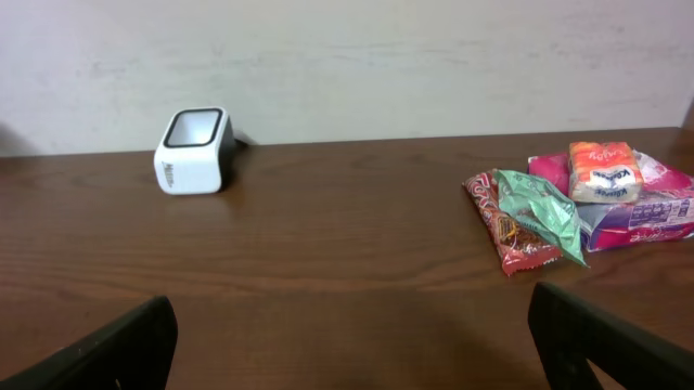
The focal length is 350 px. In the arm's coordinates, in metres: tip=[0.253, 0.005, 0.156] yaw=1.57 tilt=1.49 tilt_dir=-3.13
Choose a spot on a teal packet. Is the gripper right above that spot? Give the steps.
Teal packet: at (534, 202)
Where the gripper would land: below the picture
Error right in the picture ≈ 0.181 m
Error up in the picture ≈ 0.235 m
Picture right, in the arm's axes = (cos(yaw), sin(yaw)) = (cos(1.57), sin(1.57)) = (0.001, 1.000)
Picture up, in the arm's axes = (-sin(yaw), cos(yaw)) = (-1.000, 0.001)
Move = error right × picture right + error up × picture up = 0.181 × (0.001, 1.000) + 0.235 × (-1.000, 0.001) = (-0.235, 0.181) m
Target = tip + move = (0.253, 0.005) + (-0.235, 0.181) = (0.018, 0.186) m
Length of the move = √((-0.235)² + 0.181²) = 0.297 m
Lined up (within 0.02 m)? 0.297 ≥ 0.02, so no
